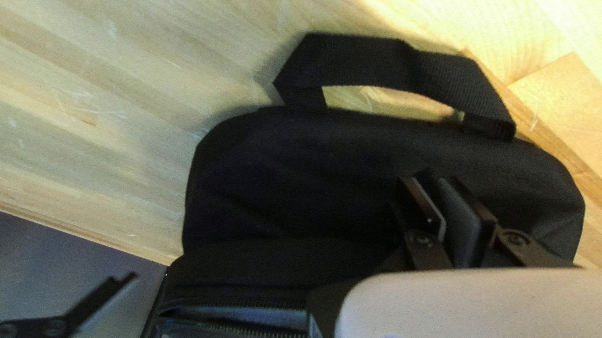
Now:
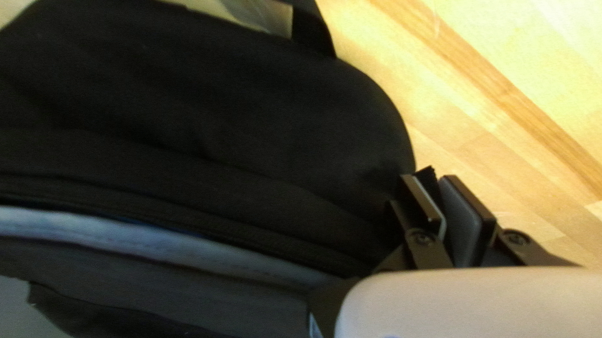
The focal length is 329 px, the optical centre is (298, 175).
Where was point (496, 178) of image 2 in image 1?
hidden
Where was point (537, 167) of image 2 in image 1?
[589, 222]
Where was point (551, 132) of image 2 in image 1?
out of view
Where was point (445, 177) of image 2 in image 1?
on the gripper
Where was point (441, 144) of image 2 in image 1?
hidden
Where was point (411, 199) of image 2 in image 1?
on the gripper
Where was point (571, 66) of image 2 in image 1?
out of view
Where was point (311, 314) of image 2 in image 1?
on the gripper
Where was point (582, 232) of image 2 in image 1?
out of view
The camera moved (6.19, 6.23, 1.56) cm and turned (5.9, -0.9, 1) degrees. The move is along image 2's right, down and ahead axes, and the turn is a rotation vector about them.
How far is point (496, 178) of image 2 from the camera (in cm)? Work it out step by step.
Same point in image 1: hidden, so can't triangulate
Estimated depth ≈ 23.9 cm
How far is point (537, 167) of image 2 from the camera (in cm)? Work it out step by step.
Same point in image 1: (589, 222)
Lens distortion: small
With the camera's turn undone = (589, 222) rotated by (-5.9, 0.9, -1) degrees = (605, 253)
Parallax in y = 253 − 167 = 86 px
Pixels from centre = 253 − 175 = 78 px
Depth = (focal length × move down − pixels from centre × move ahead) / parallax = (329 × 6.23 − 78 × 1.56) / 86 = (2049.67 − 121.68) / 86 = 1927.99 / 86 = 22.4 cm
